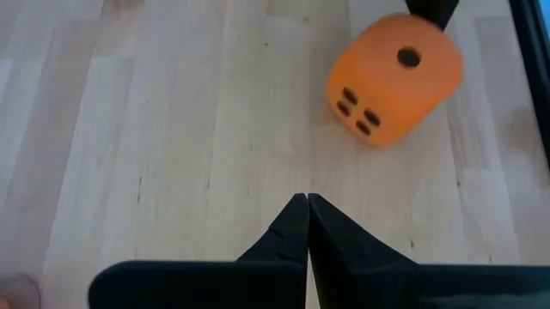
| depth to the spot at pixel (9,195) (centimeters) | 27 |
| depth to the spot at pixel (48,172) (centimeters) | 28 |
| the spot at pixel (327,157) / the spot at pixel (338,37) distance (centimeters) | 15 |
